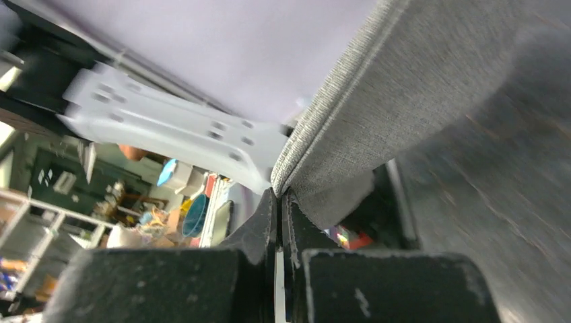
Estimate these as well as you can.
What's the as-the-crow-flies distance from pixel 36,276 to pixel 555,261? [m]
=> 4.168
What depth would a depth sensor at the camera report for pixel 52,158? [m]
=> 4.196
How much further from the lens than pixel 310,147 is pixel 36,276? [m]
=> 2.914
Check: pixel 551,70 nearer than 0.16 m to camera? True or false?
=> False.
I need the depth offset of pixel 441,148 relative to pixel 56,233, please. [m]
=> -2.993
